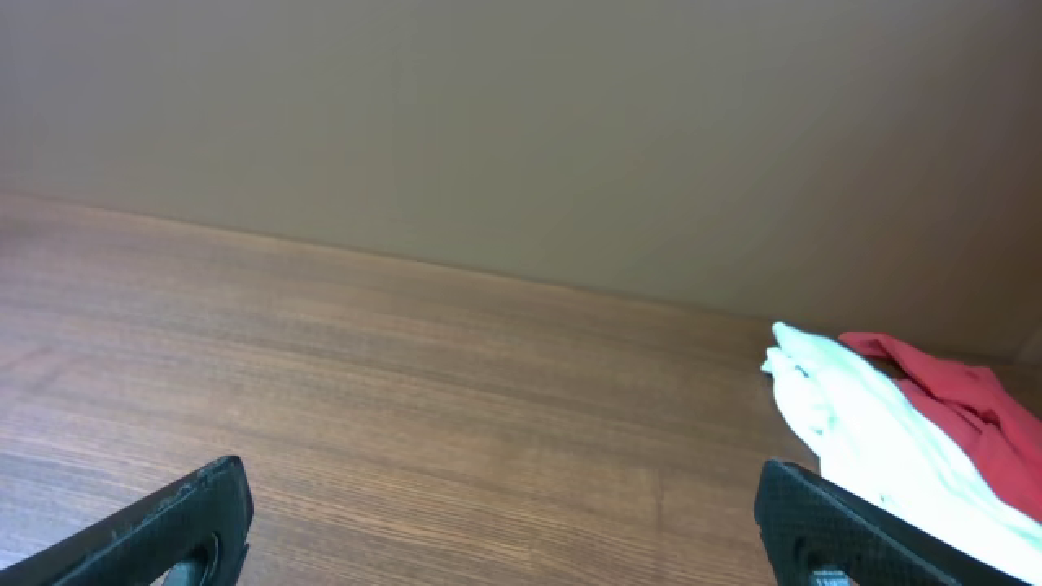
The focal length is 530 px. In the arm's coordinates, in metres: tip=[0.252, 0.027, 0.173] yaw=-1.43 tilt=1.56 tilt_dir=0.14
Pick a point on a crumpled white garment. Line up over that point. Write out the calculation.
Crumpled white garment: pixel (888, 440)
Going straight down, the gripper lands: below the picture
Offset right in the picture ≈ 0.294 m
Offset up in the picture ≈ 0.234 m
Picture right, in the arm's axes = (cos(yaw), sin(yaw)) = (cos(-1.43), sin(-1.43)) = (0.140, -0.990)
Picture up, in the arm's axes = (-sin(yaw), cos(yaw)) = (0.990, 0.140)
Move = offset right × picture right + offset up × picture up = 0.294 × (0.140, -0.990) + 0.234 × (0.990, 0.140) = (0.273, -0.258) m
Goal = tip + move = (0.252, 0.027) + (0.273, -0.258) = (0.525, -0.231) m
Distance to move = √(0.273² + (-0.258)²) = 0.376 m
Lined up before the move (within 0.02 m)? 0.376 ≥ 0.02, so no
